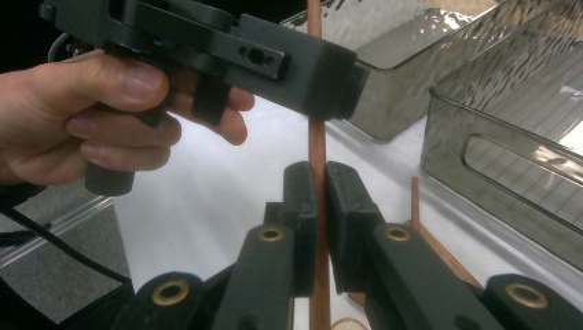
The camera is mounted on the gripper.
Input: How much farther away does the spot at pixel (x=113, y=237) sit than the spot at pixel (x=431, y=83)? A rough figure will do. Use a full sentence.
Output: Along the optical axis, the spot at pixel (x=113, y=237) lies beyond the spot at pixel (x=431, y=83) by 84 centimetres.
Input: Tell me the distance from the viewpoint to the spot at pixel (x=343, y=301). A rough figure will do. Use a full sentence.
Output: In this image, the depth of the spot at pixel (x=343, y=301) is roughly 19 centimetres.
Input: Which of these two is further from the camera: the spot at pixel (x=341, y=117), the brown stick at (x=316, y=145)? Use a full sentence.
Output: Of the spot at pixel (x=341, y=117) and the brown stick at (x=316, y=145), the camera is farther from the spot at pixel (x=341, y=117).
